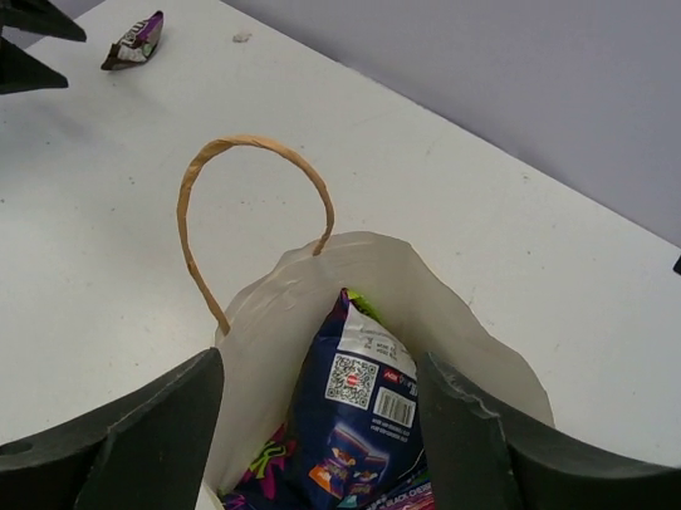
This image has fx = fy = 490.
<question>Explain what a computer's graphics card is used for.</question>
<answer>A graphics card processes and produces the images shown on a computer's display.</answer>
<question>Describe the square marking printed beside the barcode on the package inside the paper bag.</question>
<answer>A black-and-white QR code</answer>
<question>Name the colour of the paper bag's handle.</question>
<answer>The handle is tan brown.</answer>
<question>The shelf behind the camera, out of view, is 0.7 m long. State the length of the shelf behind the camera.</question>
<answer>0.7 m</answer>
<question>What's the distance to the big purple bag at (352, 416) from the camera position (cm)?</question>
<answer>33.0 cm</answer>
<question>How far does the small purple bar at (132, 42) lie from the point of view of this shot (cm)?</question>
<answer>75.3 cm</answer>
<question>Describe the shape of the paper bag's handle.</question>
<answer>A curved, arched loop</answer>
